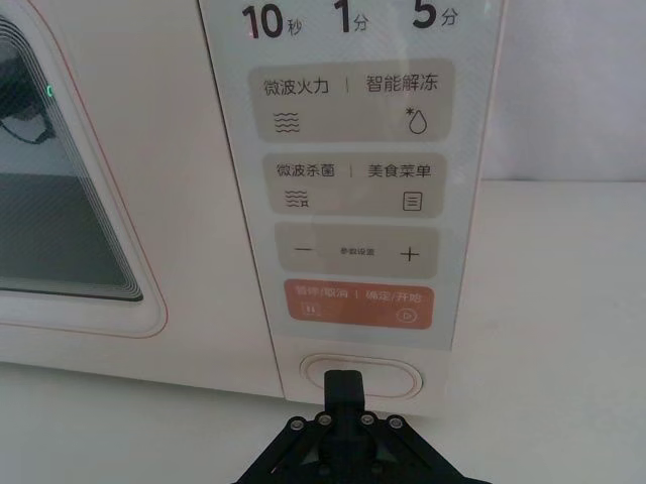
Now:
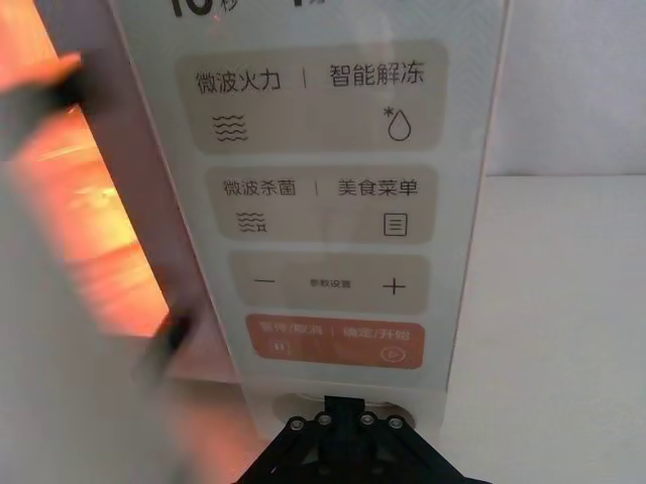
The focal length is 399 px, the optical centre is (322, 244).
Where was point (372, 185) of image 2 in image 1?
[395, 168]
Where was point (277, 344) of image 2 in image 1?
[308, 306]
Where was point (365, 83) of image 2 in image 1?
[393, 89]
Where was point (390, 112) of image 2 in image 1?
[411, 111]
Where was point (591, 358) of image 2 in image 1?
[584, 341]
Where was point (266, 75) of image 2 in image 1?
[318, 82]
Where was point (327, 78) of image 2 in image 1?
[364, 85]
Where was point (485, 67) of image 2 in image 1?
[482, 78]
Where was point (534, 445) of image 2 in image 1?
[529, 412]
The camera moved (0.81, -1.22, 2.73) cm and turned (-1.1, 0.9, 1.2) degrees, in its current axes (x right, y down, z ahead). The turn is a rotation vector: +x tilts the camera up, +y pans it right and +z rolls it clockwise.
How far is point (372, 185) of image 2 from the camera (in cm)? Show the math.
In image 1: (395, 168)
Lens distortion: small
Corrected for the turn = (395, 168) rotated by (1.1, -0.9, -1.2) degrees = (387, 159)
Shift in y = 159 − 185 = -26 px
Pixels from centre = 159 − 244 = -85 px
Depth = (focal length × move down − pixels from centre × move ahead) / shift = (399 × (-1.22) − (-85) × 2.73) / (-26) = (-486.78 − (-232.05)) / (-26) = -254.73 / (-26) = 9.8 cm
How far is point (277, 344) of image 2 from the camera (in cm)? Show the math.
In image 1: (308, 306)
Lens distortion: small
Corrected for the turn = (308, 306) rotated by (1.1, -0.9, -1.2) degrees = (303, 299)
Shift in y = 299 − 344 = -45 px
Pixels from centre = 299 − 244 = 55 px
Depth = (focal length × move down − pixels from centre × move ahead) / shift = (399 × (-1.22) − 55 × 2.73) / (-45) = (-486.78 − 150.15) / (-45) = -636.93 / (-45) = 14.2 cm
